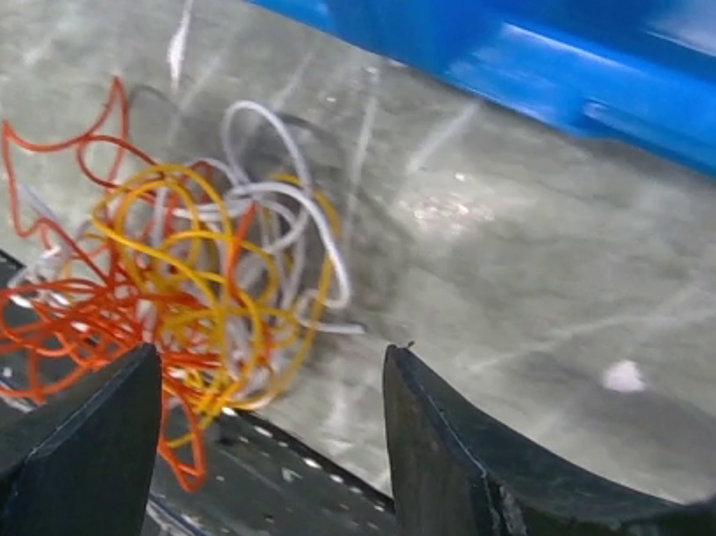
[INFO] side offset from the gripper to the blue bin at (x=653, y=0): Right 0.086m
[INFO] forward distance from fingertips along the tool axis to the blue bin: 0.068m
